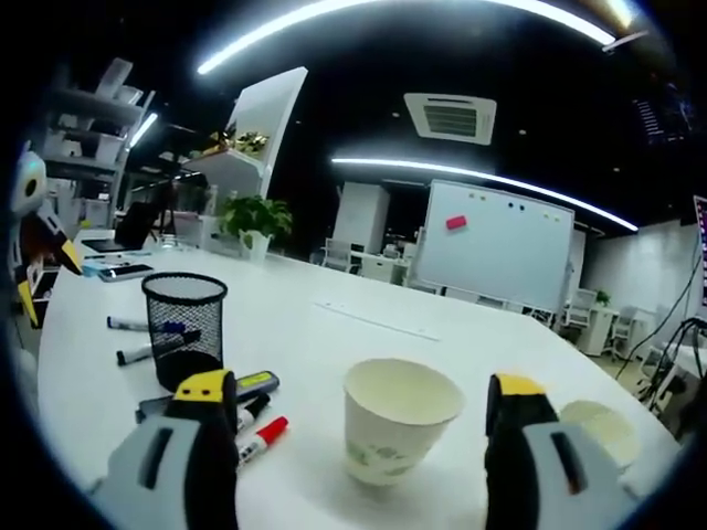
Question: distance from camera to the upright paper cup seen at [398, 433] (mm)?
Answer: 93 millimeters

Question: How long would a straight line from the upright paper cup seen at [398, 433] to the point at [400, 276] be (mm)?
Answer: 3542 millimeters

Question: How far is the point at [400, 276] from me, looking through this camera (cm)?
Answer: 359.0 centimeters

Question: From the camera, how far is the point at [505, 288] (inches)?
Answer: 42.6 inches

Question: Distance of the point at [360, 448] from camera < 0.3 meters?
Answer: yes

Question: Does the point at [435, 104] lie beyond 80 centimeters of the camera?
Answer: yes

